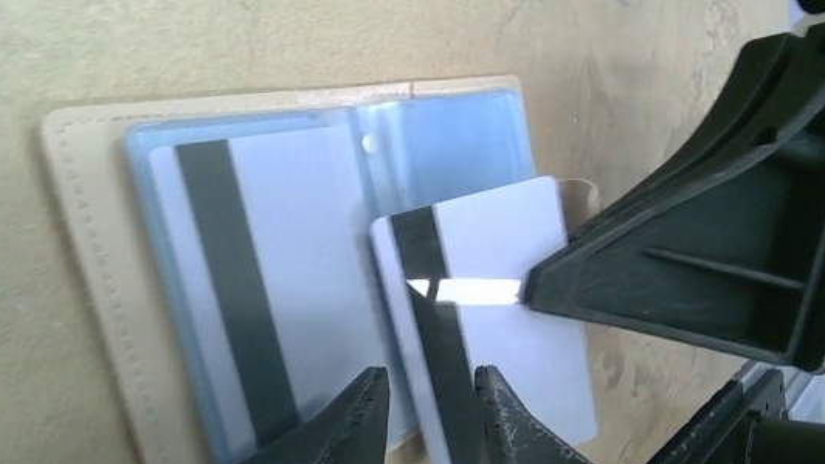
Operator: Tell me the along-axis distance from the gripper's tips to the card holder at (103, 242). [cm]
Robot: 0.7 cm
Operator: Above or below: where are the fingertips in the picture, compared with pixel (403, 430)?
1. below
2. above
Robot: 2. above
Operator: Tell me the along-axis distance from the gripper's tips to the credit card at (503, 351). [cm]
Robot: 2.3 cm
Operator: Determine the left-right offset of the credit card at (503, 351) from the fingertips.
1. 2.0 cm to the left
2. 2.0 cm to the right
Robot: 2. 2.0 cm to the right
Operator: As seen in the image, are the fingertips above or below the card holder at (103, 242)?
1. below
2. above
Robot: 1. below
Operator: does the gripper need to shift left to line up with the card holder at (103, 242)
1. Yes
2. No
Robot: 1. Yes
